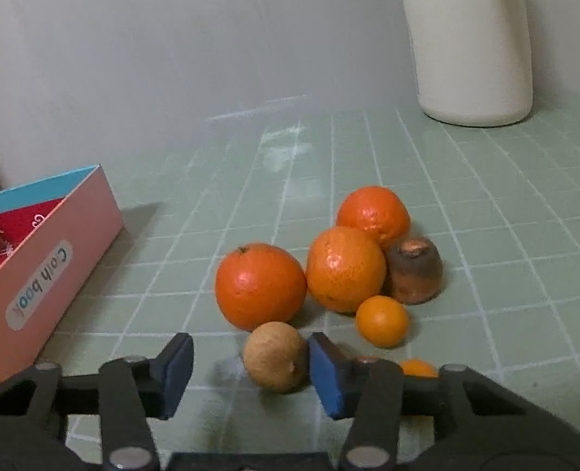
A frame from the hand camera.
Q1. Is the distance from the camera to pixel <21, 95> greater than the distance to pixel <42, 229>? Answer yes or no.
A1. yes

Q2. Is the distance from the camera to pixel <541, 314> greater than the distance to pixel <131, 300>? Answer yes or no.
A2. no

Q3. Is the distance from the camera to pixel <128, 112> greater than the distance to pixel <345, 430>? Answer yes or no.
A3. yes

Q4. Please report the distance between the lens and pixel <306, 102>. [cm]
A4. 48.2

